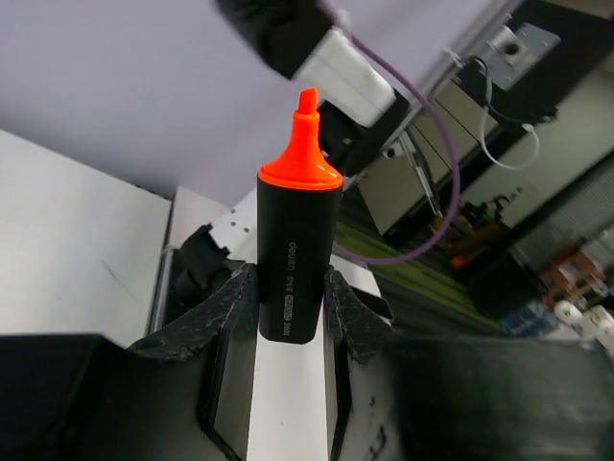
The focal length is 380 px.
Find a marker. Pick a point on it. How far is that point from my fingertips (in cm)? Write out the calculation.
Where the fingertips would meet: pixel (291, 276), depth ≈ 14.9 cm
Marker: pixel (298, 241), depth ≈ 12.7 cm
Forward = object depth − fingertip depth = 12.7 − 14.9 = -2.2 cm
Right of the fingertips ≈ 0.3 cm
Down from the fingertips ≈ -1.4 cm
Distance = √(forward² + right² + down²) = √((-2.2)² + 0.3² + (-1.4)²) = 2.6 cm
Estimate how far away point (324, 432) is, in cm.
62.6
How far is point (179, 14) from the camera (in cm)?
61.6
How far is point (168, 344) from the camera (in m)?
0.073
